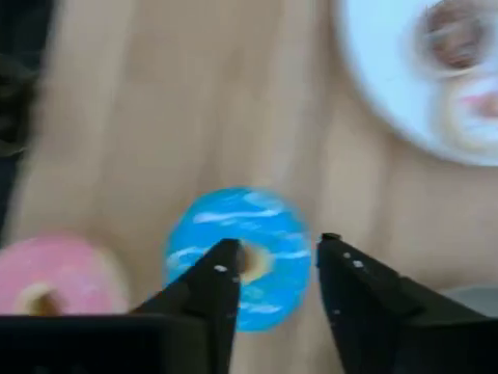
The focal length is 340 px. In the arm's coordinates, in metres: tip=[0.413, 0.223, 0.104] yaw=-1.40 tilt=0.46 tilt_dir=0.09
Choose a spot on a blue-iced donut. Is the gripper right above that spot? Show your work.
Blue-iced donut: pixel (276, 220)
Going straight down, the gripper lands at: (261, 237)
Gap right in the image ≈ 0.008 m
Gap up in the image ≈ 0.009 m
Image right, in the arm's axes = (cos(yaw), sin(yaw)) = (cos(-1.40), sin(-1.40)) = (0.170, -0.985)
Image up, in the arm's axes = (-sin(yaw), cos(yaw)) = (0.985, 0.170)
Move = gap right · image right + gap up · image up = 0.008 · (0.170, -0.985) + 0.009 · (0.985, 0.170) = (0.010, -0.006) m
Goal = tip + move = (0.413, 0.223) + (0.010, -0.006) = (0.423, 0.217) m
Length of the move = √(0.010² + (-0.006)²) = 0.012 m
Lined up (within 0.02 m)? 0.012 < 0.02, so yes
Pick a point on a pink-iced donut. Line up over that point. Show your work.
Pink-iced donut: pixel (42, 286)
Going straight down, the gripper lands at: (261, 237)
Gap right in the image ≈ -0.110 m
Gap up in the image ≈ -0.025 m
Image right, in the arm's axes = (cos(yaw), sin(yaw)) = (cos(-1.40), sin(-1.40)) = (0.170, -0.985)
Image up, in the arm's axes = (-sin(yaw), cos(yaw)) = (0.985, 0.170)
Move = gap right · image right + gap up · image up = -0.110 · (0.170, -0.985) + (-0.025) · (0.985, 0.170) = (-0.043, 0.104) m
Goal = tip + move = (0.413, 0.223) + (-0.043, 0.104) = (0.370, 0.327) m
Length of the move = √((-0.043)² + 0.104²) = 0.113 m
Lined up already (within 0.02 m)? 0.113 ≥ 0.02, so no
